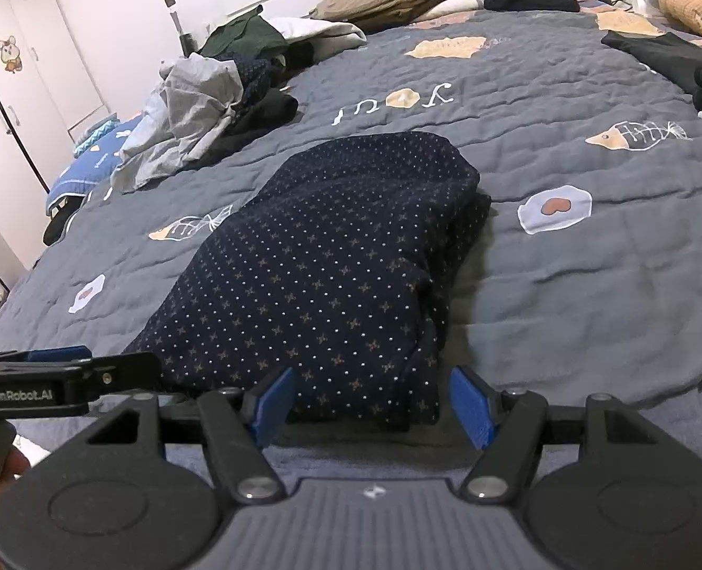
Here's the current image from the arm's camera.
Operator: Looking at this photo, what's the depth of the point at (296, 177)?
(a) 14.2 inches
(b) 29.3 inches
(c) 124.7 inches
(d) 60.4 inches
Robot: a
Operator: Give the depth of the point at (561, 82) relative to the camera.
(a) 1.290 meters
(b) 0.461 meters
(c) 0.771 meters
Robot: b
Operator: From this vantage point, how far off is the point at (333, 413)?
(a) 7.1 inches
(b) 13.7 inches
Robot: a
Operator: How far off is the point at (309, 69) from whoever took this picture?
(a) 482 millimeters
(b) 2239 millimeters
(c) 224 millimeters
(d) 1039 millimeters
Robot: d
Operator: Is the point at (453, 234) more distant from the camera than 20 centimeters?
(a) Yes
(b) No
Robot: a
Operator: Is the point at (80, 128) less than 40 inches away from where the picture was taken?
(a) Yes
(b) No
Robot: b
